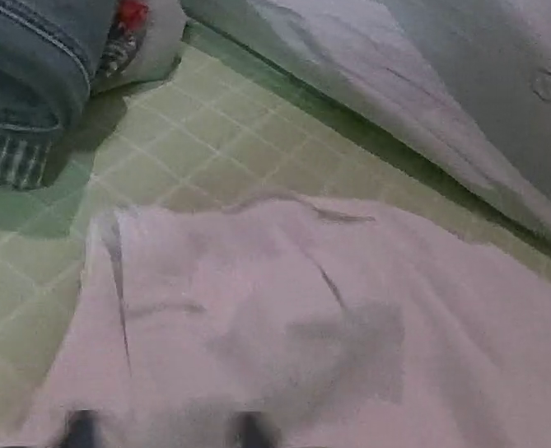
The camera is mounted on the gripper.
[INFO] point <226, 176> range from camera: 416 millimeters
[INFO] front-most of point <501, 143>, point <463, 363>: point <463, 363>
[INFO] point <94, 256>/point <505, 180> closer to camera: point <94, 256>
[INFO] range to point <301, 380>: 304 millimeters
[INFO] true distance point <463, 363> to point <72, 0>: 303 millimeters
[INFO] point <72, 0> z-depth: 287 millimeters
